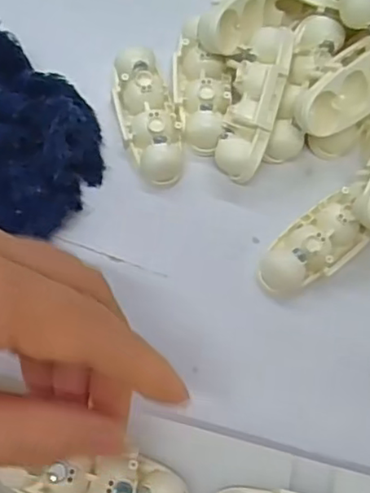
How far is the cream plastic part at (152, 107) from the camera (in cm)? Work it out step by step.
Endpoints: (126, 49), (166, 185)
True size ≈ 6.1 cm
Apparent size = √((166 - 126)² + (185 - 49)²) = 142 px
Focal length ≈ 620 px
Depth = focal length × true size / apparent size = 620 × 6.1 / 142 = 26.6 cm
